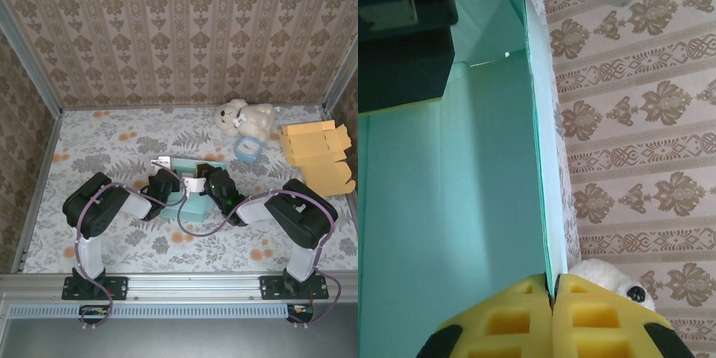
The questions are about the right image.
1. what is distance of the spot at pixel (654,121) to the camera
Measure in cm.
Looks like 44.8 cm.
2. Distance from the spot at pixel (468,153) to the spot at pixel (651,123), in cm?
roughly 35.4 cm
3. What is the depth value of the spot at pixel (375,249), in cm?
Maybe 18.6 cm.
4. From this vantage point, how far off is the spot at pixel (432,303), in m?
0.171 m or so.
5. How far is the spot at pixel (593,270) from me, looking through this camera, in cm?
I'd say 34.5 cm.
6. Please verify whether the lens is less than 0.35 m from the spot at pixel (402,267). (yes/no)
yes
